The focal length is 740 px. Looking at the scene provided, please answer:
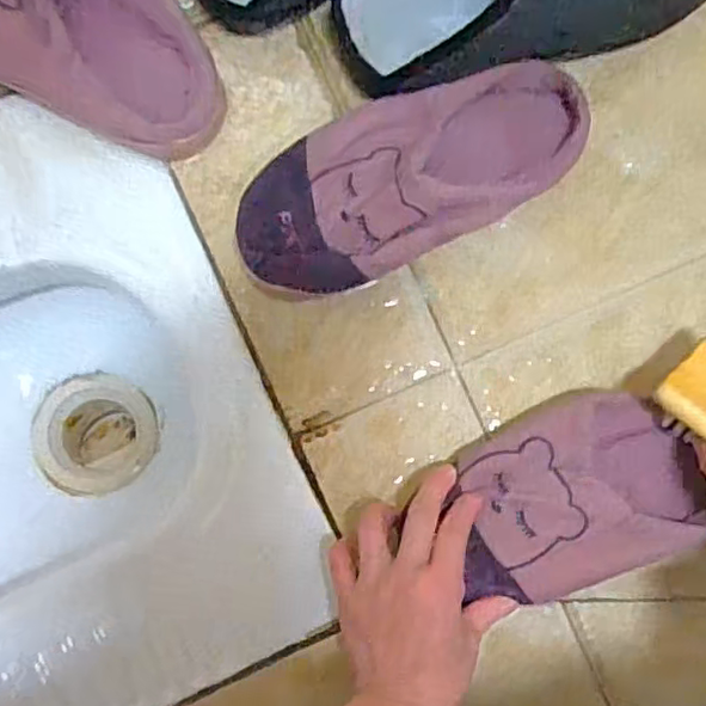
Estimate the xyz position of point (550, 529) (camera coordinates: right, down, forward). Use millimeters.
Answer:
(131, 117, 472)

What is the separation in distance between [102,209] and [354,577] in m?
0.30

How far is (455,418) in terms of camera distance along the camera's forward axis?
512 millimetres

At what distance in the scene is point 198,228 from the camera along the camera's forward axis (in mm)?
527

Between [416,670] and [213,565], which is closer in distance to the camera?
[416,670]

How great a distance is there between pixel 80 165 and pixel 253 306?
0.487ft

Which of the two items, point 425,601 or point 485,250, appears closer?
point 425,601

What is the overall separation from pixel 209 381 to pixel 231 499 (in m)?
0.08

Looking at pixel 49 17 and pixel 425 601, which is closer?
pixel 425 601

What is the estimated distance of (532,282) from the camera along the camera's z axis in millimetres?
524

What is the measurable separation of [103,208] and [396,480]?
0.27m

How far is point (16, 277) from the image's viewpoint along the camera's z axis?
0.54 meters

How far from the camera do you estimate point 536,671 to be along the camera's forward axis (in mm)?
481

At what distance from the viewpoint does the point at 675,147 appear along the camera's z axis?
53.9cm

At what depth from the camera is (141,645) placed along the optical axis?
503 millimetres

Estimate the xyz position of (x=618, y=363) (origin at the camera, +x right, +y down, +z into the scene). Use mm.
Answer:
(189, 8, 515)

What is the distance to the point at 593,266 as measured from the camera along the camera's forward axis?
52.5 cm

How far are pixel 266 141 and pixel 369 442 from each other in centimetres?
21.8

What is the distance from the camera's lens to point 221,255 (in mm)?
526

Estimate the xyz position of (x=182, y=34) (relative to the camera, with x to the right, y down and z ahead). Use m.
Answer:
(-0.109, -0.204, 0.514)

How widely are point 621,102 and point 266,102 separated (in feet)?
0.82
